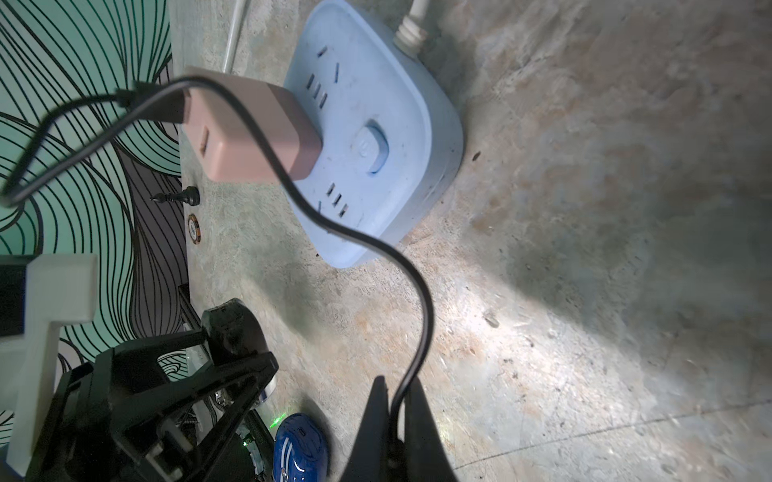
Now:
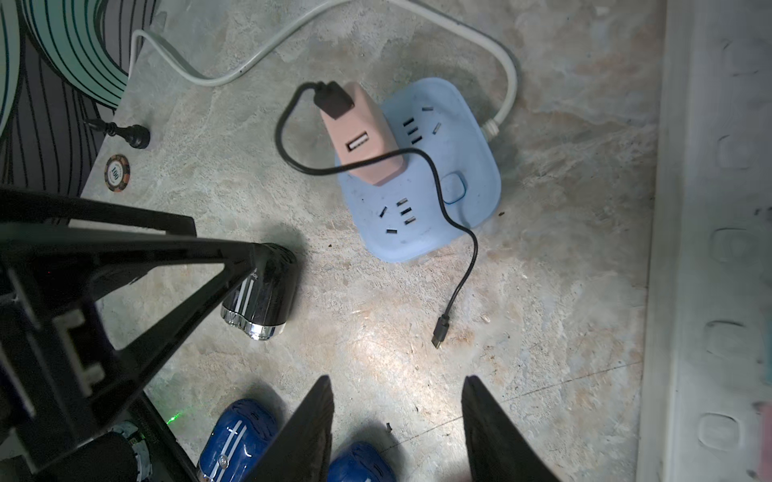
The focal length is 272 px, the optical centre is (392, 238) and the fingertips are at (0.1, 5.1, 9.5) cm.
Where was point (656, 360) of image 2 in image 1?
out of view
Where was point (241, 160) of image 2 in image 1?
[243, 190]
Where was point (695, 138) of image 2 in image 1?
out of view
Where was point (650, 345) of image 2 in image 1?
out of view
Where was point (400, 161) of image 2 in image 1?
[295, 140]
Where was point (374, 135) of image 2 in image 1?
[213, 127]
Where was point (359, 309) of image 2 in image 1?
[356, 320]
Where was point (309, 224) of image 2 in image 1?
[297, 237]
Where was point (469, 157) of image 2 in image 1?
[379, 93]
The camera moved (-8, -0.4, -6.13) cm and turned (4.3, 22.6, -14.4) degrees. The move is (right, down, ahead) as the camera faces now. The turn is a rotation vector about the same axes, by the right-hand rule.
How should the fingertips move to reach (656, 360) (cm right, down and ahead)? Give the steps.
Match in image 1: out of view, so can't triangulate
Estimated depth ≈ 14.4 cm
Right of the camera ≈ 14.1 cm
Down from the camera ≈ 6.1 cm
Offset = (right, down, depth) - fingertips = (14.1, 6.1, 14.4) - (0.1, 5.1, 9.5) = (14.0, 1.0, 4.9) cm
Between the fingers? no
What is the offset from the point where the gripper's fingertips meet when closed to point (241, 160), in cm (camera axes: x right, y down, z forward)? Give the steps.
Match in image 1: (243, 190)
Lens distortion: small
With the camera's turn undone = (243, 190) rotated by (-4.3, -22.6, 14.4) degrees = (84, 132)
Shift in x = 84 - 241 = -157 px
Pixels from centre = 84 - 392 = -308 px
Depth = (focal length × move right - pixels from centre × move ahead) / shift = (272 × (-8) - (-308) × (-6.13)) / (-157) = (-2176 - 1888.04) / (-157) = -4064.04 / (-157) = 25.9 cm
Right of the camera ≈ -14.5 cm
Down from the camera ≈ -7.0 cm
Offset = (right, down, depth) - fingertips = (-14.5, -7.0, 25.9) - (0.1, 5.1, 9.5) = (-14.6, -12.1, 16.4) cm
Between the fingers? no
